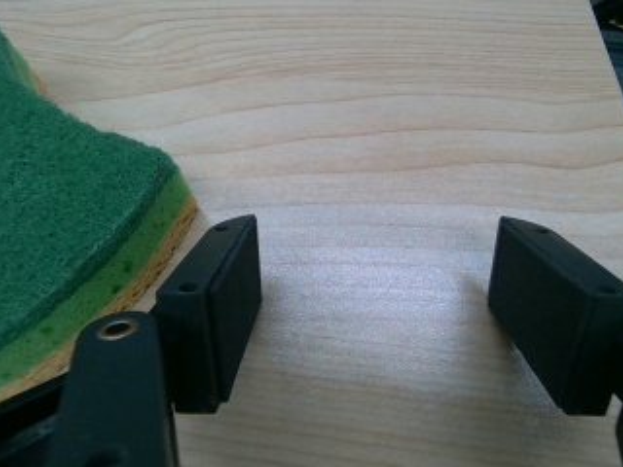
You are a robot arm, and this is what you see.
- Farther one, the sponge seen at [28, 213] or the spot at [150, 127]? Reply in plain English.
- Checking the sponge seen at [28, 213] against the spot at [150, 127], the farther from the camera turns out to be the spot at [150, 127].
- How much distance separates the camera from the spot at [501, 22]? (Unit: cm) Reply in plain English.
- Along the camera's viewing axis, the spot at [501, 22] is 15.8 centimeters out.
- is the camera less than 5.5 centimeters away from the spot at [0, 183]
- No
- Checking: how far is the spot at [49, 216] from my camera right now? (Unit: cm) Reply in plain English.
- The spot at [49, 216] appears at a camera distance of 9.1 centimeters.
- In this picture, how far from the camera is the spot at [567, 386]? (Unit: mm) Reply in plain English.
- Measured from the camera, the spot at [567, 386] is 67 millimeters away.
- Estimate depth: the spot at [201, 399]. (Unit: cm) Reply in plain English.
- The spot at [201, 399] sits 7.0 centimeters from the camera.
